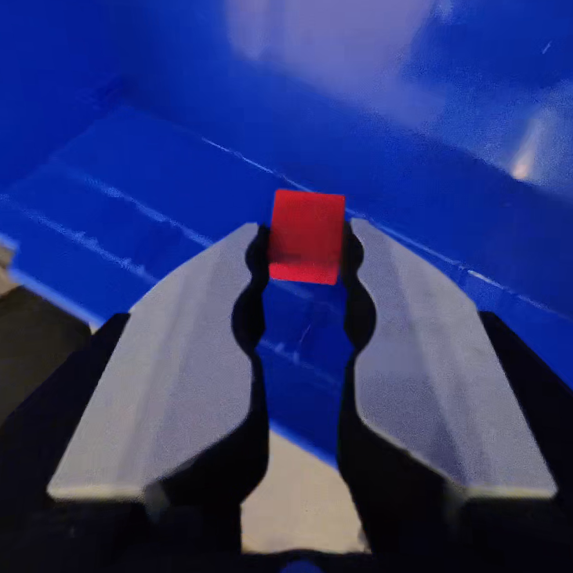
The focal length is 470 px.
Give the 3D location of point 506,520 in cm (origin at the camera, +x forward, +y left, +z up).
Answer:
(5.9, -2.8, -2.9)

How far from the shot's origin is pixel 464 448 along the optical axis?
0.221 ft

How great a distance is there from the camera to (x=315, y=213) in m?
0.13

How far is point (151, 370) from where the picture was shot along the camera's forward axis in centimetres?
8.1

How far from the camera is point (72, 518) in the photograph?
62 mm

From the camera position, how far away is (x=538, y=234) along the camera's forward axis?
175mm

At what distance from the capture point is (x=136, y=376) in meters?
0.08

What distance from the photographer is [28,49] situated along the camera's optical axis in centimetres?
17.3

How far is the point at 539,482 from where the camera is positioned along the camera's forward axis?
0.207ft

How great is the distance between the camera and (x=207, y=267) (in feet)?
0.35
